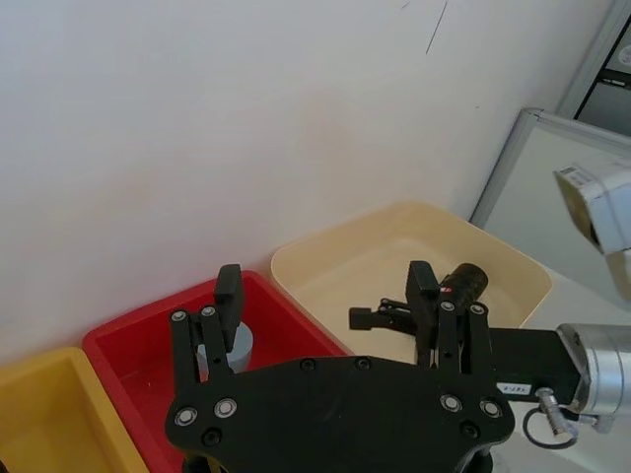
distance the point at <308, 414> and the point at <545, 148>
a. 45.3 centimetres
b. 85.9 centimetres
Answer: b.
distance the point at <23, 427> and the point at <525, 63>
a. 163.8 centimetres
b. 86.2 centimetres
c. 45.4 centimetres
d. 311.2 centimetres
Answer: b.
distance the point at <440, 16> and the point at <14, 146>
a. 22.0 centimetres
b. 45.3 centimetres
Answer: b.
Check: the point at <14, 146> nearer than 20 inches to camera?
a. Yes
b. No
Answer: a.
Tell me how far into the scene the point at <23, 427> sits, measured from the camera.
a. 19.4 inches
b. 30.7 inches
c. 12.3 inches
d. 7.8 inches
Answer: c.
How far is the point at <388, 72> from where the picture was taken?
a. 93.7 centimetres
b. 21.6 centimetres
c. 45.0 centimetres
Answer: c.
